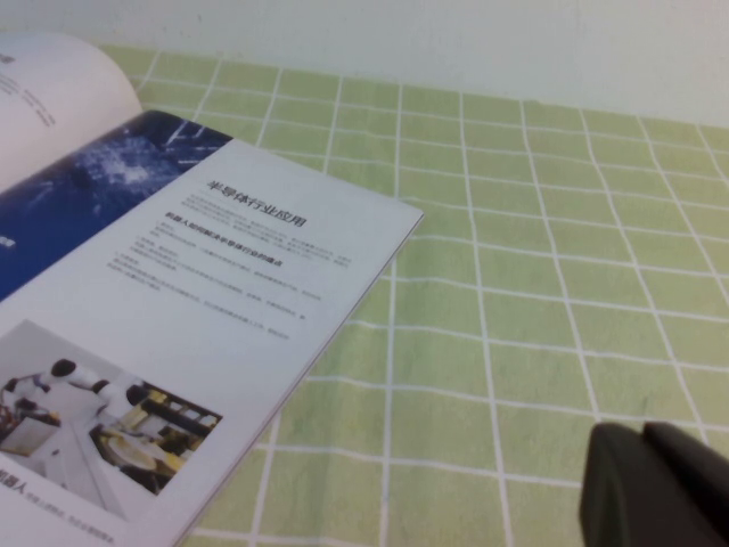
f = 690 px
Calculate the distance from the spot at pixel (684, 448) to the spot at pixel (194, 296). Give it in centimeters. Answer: 27.1 centimeters
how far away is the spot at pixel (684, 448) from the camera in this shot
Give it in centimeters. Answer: 10.4 centimeters
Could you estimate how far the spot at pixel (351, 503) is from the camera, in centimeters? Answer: 26.7 centimeters
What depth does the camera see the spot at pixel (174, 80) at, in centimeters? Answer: 51.7 centimeters
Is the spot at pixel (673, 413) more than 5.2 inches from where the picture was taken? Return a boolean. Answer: true
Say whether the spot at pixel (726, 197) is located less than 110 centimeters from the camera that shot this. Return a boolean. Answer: true
